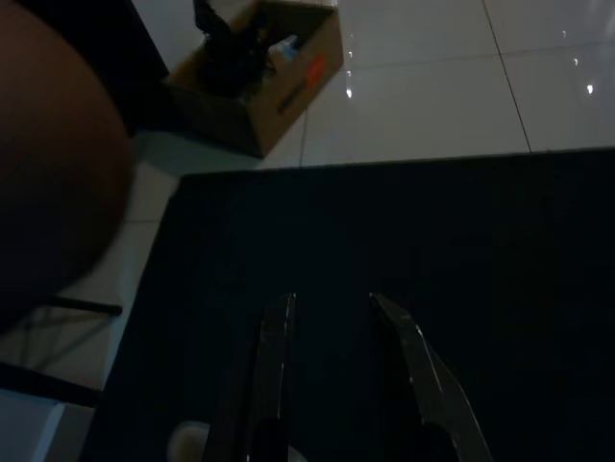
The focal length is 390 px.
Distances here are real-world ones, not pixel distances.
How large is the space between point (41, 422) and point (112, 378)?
145mm

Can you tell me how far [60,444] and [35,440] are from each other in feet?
0.16

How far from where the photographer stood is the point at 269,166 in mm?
1200

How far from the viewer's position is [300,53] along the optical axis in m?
1.18

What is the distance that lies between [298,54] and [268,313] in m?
1.21

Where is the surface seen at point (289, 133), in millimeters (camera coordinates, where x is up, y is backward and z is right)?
(306, -1241, -67)

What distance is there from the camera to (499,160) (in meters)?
0.97

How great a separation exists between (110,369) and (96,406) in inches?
3.71

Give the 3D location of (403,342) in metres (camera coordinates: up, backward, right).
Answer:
(-0.024, -0.084, 0.020)

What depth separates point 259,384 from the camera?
0.239ft

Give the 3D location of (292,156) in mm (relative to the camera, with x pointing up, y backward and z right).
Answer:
(220, -1172, -54)

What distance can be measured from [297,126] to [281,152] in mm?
125

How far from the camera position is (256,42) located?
117.7 centimetres

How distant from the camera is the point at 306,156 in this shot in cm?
115.5

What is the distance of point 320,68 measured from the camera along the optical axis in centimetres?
129.8

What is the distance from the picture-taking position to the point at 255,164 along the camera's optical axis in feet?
4.07

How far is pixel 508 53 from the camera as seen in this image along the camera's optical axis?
1.26 meters
